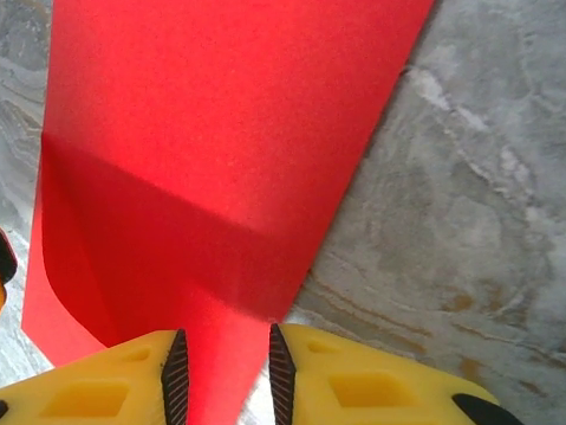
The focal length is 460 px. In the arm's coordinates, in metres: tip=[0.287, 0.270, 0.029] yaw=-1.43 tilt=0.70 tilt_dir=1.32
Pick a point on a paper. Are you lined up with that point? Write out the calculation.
Paper: pixel (234, 44)
Where the gripper would land, going straight down: (267, 318)
Error right in the picture ≈ -0.007 m
Error up in the picture ≈ 0.061 m
Picture right, in the arm's axes = (cos(yaw), sin(yaw)) = (cos(-1.43), sin(-1.43)) = (0.140, -0.990)
Picture up, in the arm's axes = (-sin(yaw), cos(yaw)) = (0.990, 0.140)
Move = error right × picture right + error up × picture up = -0.007 × (0.140, -0.990) + 0.061 × (0.990, 0.140) = (0.059, 0.015) m
Goal = tip + move = (0.287, 0.270) + (0.059, 0.015) = (0.346, 0.285) m
Distance to move = √(0.059² + 0.015²) = 0.061 m
Lined up (within 0.02 m)? 0.061 ≥ 0.02, so no
